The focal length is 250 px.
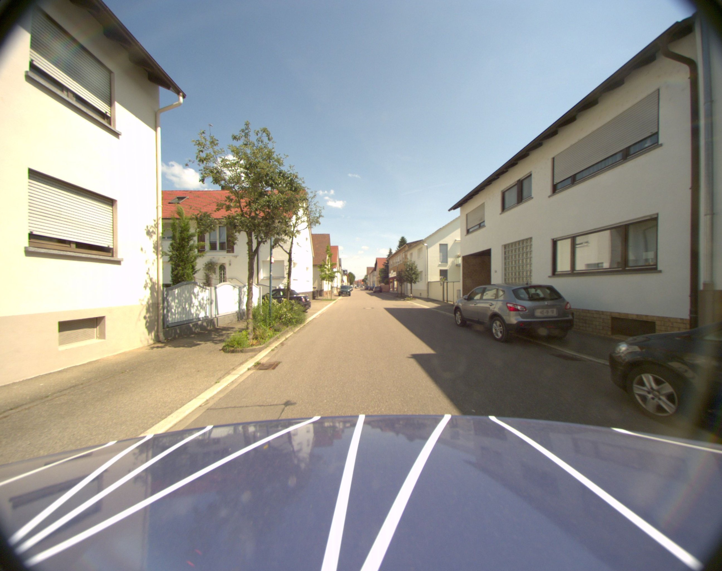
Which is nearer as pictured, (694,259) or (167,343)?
(694,259)

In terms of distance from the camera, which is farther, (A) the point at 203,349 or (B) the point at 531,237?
(B) the point at 531,237

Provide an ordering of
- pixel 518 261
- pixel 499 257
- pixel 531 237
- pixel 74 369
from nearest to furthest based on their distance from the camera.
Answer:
1. pixel 74 369
2. pixel 531 237
3. pixel 518 261
4. pixel 499 257

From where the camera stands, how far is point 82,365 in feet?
15.6

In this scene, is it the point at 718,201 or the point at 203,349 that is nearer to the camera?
the point at 718,201

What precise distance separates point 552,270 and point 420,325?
4.97 meters

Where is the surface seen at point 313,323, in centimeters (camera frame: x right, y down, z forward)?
(-227, 162, 1179)

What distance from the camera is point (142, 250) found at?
240 inches

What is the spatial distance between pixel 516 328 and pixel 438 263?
22164 millimetres

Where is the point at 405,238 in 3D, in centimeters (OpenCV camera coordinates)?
(987, -1150, 5863)

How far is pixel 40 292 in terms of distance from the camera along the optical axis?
4129 millimetres

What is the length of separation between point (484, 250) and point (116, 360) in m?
14.6

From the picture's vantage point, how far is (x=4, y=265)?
3707 millimetres

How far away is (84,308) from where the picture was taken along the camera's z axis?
188 inches

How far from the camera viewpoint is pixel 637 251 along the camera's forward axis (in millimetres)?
6487

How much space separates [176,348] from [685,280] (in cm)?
1163

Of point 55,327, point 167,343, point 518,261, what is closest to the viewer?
point 55,327

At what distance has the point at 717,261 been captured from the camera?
4466mm

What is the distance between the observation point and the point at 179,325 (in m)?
7.40

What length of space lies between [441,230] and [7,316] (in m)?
28.5

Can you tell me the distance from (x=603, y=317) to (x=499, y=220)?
6.39 metres

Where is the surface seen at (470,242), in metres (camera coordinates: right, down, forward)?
(6.40, -2.72, 15.06)

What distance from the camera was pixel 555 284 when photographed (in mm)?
8548
